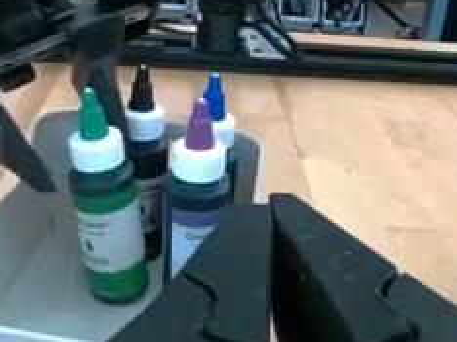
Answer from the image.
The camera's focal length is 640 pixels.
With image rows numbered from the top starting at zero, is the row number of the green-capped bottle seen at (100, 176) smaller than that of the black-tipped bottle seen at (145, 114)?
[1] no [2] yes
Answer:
1
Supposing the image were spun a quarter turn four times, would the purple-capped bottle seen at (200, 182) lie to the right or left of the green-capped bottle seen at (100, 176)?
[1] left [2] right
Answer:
2
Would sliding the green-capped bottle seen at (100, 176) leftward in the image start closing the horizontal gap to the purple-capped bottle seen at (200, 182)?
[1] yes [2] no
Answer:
2
